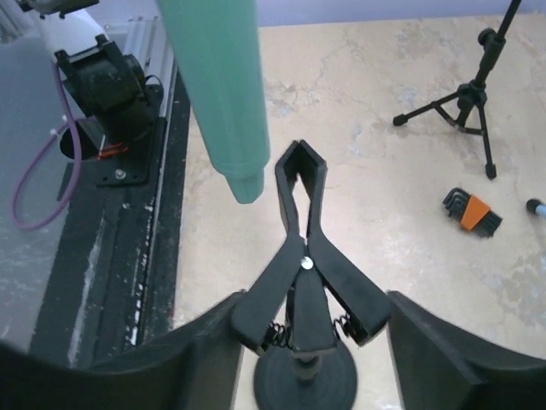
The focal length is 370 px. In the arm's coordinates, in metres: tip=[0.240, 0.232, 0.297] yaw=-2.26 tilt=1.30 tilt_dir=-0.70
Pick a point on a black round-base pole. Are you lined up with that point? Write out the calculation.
Black round-base pole: pixel (284, 393)
Where the gripper would land if lowered straight down: (316, 300)
Error right in the picture ≈ -0.027 m
Error up in the picture ≈ -0.004 m
Picture right, in the arm's axes = (cos(yaw), sin(yaw)) = (cos(-2.26), sin(-2.26)) = (-0.636, -0.772)
Picture up, in the arm's axes = (-sin(yaw), cos(yaw)) = (0.772, -0.636)
Move = error right × picture right + error up × picture up = -0.027 × (-0.636, -0.772) + (-0.004) × (0.772, -0.636) = (0.014, 0.023) m
New position = tip + move = (0.240, 0.232) + (0.014, 0.023) = (0.254, 0.255) m
Distance to move = √(0.014² + 0.023²) = 0.027 m
Lined up (within 0.02 m)? 0.027 ≥ 0.02, so no
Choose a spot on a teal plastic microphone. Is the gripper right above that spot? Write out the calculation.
Teal plastic microphone: pixel (211, 27)
Where the gripper would land if lowered straight down: (316, 300)
Error right in the picture ≈ -0.036 m
Error up in the picture ≈ 0.069 m
Picture right, in the arm's axes = (cos(yaw), sin(yaw)) = (cos(-2.26), sin(-2.26)) = (-0.636, -0.772)
Picture up, in the arm's axes = (-sin(yaw), cos(yaw)) = (0.772, -0.636)
Move = error right × picture right + error up × picture up = -0.036 × (-0.636, -0.772) + 0.069 × (0.772, -0.636) = (0.076, -0.016) m
New position = tip + move = (0.240, 0.232) + (0.076, -0.016) = (0.316, 0.216) m
Distance to move = √(0.076² + (-0.016)²) = 0.078 m
Lined up (within 0.02 m)? 0.078 ≥ 0.02, so no
